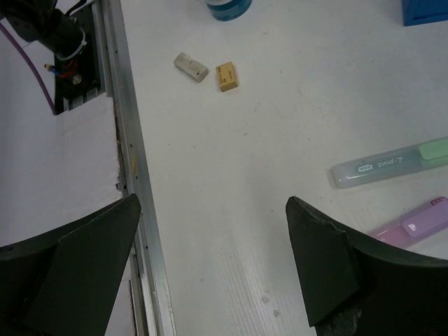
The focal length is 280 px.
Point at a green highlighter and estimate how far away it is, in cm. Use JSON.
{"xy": [392, 164], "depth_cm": 24.9}
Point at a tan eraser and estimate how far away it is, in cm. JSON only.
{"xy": [227, 75], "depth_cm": 34.3}
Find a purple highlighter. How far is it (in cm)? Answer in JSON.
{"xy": [413, 220], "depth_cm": 22.6}
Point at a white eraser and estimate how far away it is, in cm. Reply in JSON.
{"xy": [191, 66], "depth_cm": 37.0}
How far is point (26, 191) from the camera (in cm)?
42.6
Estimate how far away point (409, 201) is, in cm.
24.4
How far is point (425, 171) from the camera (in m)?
0.246
